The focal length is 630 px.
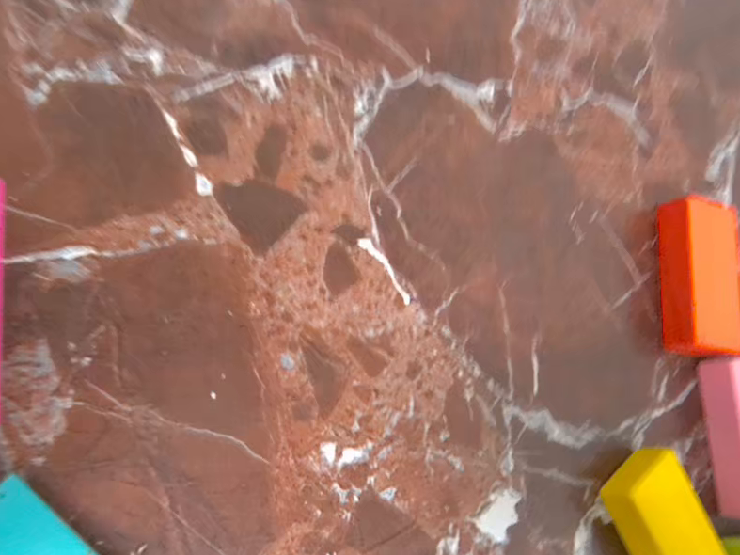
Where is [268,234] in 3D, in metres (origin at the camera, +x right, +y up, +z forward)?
(-0.034, 0.013, 0.206)

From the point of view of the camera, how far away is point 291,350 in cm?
20.2

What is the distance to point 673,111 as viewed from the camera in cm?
33.7

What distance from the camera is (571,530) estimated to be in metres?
0.251

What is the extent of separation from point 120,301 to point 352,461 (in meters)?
0.088

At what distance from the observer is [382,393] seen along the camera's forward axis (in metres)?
0.217

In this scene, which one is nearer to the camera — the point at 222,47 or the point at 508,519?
the point at 222,47

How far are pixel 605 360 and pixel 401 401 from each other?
0.327 feet

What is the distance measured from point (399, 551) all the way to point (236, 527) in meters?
0.058

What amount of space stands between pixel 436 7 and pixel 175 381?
0.175 metres

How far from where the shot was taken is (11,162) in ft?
0.539

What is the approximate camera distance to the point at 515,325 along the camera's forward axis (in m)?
0.257

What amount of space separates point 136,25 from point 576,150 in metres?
0.188

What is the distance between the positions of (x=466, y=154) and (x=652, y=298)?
0.105 meters

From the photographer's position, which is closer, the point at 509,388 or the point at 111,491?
the point at 111,491

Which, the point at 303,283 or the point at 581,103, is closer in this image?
the point at 303,283

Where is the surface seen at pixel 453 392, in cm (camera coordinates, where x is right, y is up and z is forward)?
(2.7, -3.9, 23.4)

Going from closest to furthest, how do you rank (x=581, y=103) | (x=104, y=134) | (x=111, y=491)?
1. (x=111, y=491)
2. (x=104, y=134)
3. (x=581, y=103)

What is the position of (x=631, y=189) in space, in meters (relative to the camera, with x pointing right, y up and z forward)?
(0.107, 0.034, 0.309)

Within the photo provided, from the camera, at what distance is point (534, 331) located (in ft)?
0.856

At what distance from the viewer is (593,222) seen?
0.292 meters

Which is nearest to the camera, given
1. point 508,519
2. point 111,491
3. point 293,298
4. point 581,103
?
point 111,491

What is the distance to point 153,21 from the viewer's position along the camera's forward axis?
19.8 centimetres
